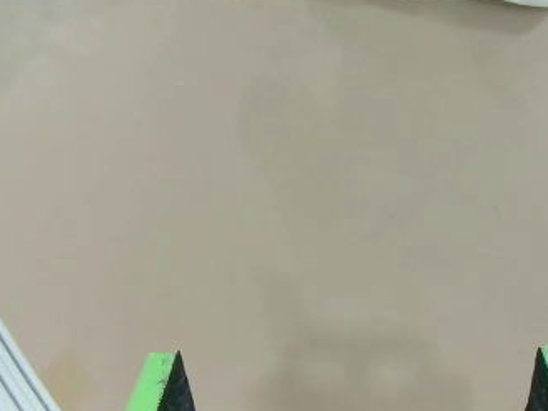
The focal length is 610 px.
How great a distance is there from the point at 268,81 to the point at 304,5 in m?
0.087

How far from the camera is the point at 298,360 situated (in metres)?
0.469

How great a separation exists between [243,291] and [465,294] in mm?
179

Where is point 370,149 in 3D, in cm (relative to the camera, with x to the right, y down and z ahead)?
(8.1, -4.8, 51.1)

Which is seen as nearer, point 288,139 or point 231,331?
point 231,331

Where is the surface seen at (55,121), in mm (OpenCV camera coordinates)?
(-210, -79, 554)

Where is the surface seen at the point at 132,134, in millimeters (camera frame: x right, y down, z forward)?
(-129, -63, 540)

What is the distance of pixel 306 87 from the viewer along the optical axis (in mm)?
533

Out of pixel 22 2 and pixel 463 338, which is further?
pixel 22 2

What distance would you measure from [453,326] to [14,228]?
0.396 meters

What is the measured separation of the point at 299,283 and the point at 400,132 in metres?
0.155

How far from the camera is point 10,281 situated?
1.691 feet

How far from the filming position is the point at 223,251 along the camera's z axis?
50.1 cm

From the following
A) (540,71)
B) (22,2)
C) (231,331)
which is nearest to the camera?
(231,331)

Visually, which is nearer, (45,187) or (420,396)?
(420,396)

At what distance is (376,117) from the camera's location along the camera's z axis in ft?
1.699

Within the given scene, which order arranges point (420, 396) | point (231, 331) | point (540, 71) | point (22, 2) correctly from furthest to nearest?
1. point (22, 2)
2. point (540, 71)
3. point (231, 331)
4. point (420, 396)

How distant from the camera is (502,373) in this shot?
44.6 centimetres

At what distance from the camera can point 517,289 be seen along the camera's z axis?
463mm

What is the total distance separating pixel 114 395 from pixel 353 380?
0.646 ft

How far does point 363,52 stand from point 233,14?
132 mm

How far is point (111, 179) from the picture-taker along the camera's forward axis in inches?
20.89

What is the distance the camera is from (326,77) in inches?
21.02
